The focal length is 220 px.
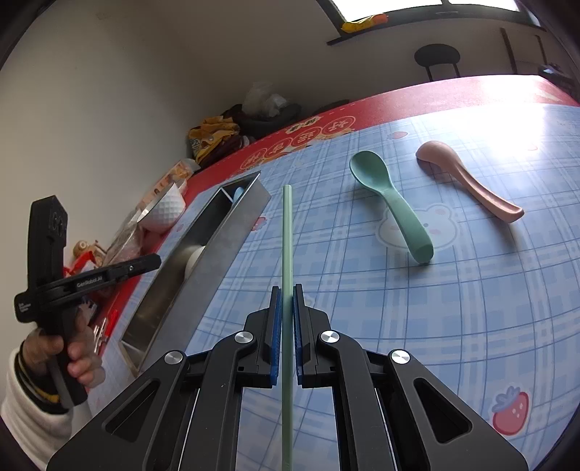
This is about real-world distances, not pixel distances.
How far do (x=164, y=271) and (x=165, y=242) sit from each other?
0.768 feet

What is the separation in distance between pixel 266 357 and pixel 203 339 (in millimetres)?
150

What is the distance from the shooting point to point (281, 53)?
89.1 cm

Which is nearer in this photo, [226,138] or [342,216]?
[342,216]

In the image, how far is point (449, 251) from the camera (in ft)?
0.402

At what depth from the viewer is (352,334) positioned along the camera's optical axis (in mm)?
127

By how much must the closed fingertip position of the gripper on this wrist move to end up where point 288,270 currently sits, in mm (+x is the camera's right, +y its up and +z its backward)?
(0, 18, -6)

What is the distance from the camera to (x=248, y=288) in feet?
0.683

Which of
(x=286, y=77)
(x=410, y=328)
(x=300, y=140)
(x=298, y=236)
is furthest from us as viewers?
(x=286, y=77)

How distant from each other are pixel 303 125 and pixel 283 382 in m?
0.521

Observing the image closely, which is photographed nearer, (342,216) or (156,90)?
(342,216)

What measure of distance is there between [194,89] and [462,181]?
1.419 meters

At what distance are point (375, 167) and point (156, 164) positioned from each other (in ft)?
3.223

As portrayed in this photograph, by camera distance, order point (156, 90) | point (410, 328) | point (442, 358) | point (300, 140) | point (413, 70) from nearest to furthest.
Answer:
point (442, 358) < point (410, 328) < point (300, 140) < point (413, 70) < point (156, 90)

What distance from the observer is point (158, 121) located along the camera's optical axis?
855 mm

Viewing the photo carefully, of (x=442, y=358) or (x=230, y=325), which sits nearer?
(x=442, y=358)

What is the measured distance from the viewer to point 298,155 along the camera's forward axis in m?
0.366

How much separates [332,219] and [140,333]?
26.9 cm

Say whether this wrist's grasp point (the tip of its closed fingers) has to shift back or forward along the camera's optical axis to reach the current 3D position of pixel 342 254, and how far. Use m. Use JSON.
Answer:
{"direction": "forward", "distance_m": 0.046}

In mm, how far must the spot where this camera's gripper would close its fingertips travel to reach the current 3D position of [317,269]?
57

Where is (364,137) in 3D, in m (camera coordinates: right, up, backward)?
(0.115, 0.152, -0.290)

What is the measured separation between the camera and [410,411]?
0.133ft

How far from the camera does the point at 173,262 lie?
27.2cm

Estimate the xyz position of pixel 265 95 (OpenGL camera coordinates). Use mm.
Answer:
(-104, 720, -943)

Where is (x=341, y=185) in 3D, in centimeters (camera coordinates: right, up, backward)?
(6.2, 6.2, -24.0)

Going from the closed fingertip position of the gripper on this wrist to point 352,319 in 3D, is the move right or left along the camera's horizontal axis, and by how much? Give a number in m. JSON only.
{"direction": "right", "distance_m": 0.042}

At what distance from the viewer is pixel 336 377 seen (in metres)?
0.065
